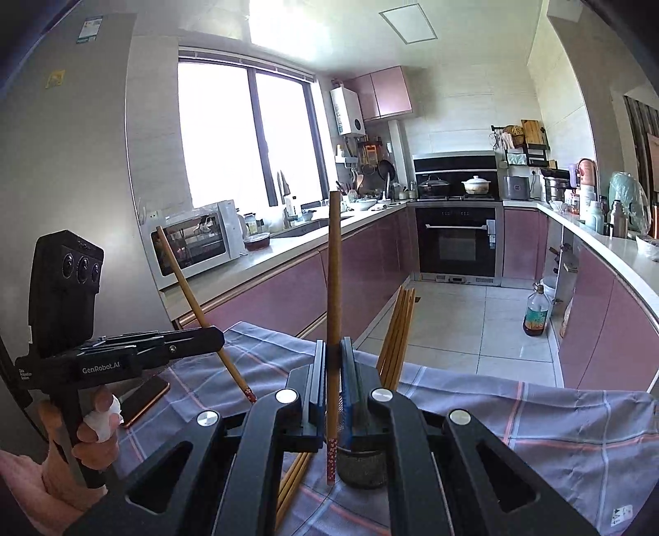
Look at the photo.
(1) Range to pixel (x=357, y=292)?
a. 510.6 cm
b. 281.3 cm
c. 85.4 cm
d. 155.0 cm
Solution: d. 155.0 cm
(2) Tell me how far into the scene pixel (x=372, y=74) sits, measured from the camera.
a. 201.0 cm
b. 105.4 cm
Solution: a. 201.0 cm
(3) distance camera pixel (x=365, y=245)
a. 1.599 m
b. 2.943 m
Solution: a. 1.599 m
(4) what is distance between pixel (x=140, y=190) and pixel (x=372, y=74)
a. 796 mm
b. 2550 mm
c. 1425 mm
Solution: b. 2550 mm
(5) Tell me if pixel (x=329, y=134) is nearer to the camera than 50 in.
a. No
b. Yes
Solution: a. No
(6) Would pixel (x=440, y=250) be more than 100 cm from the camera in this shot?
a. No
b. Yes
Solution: b. Yes
